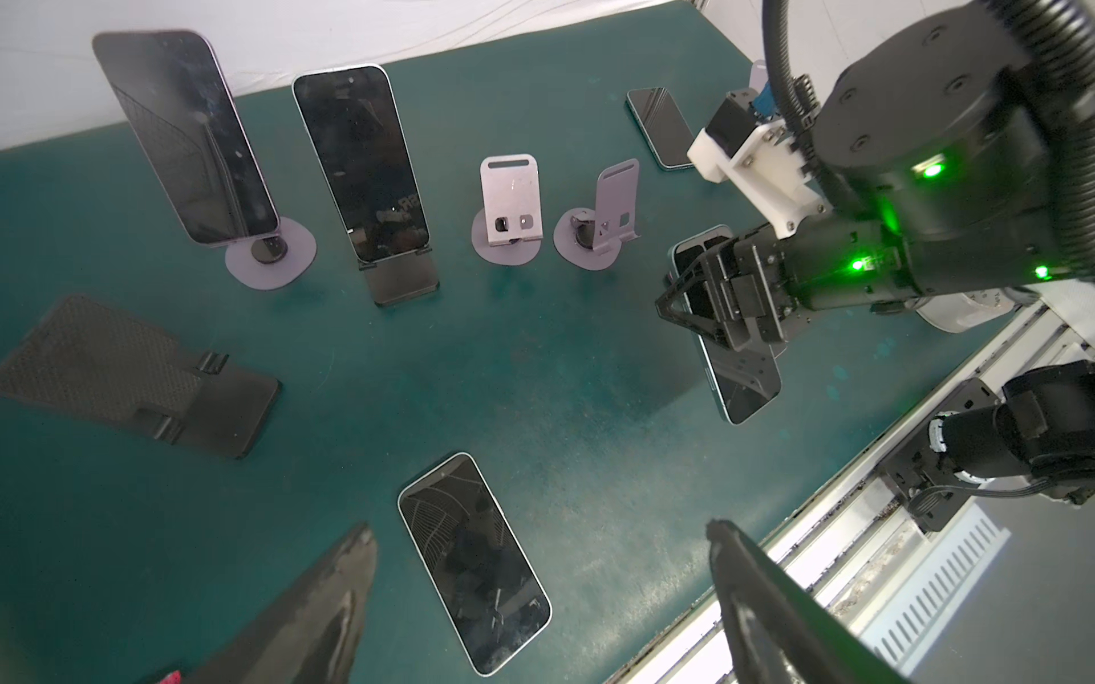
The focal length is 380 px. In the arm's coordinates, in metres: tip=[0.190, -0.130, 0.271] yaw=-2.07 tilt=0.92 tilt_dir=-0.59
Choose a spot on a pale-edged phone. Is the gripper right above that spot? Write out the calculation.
Pale-edged phone: at (474, 563)
Going straight down, the gripper lands at: (499, 535)
Gap right in the image ≈ -0.020 m
Gap up in the image ≈ -0.019 m
Image right, in the arm's axes = (cos(yaw), sin(yaw)) = (cos(-2.07), sin(-2.07)) = (-0.479, -0.878)
Image up, in the arm's axes = (-sin(yaw), cos(yaw)) = (0.878, -0.479)
Move = gap right × image right + gap up × image up = -0.020 × (-0.479, -0.878) + (-0.019) × (0.878, -0.479) = (-0.007, 0.027) m
Target = tip + move = (0.190, -0.130) + (-0.007, 0.027) = (0.183, -0.103) m
Length of the move = √((-0.007)² + 0.027²) = 0.028 m
Lined up (within 0.02 m)? 0.028 ≥ 0.02, so no
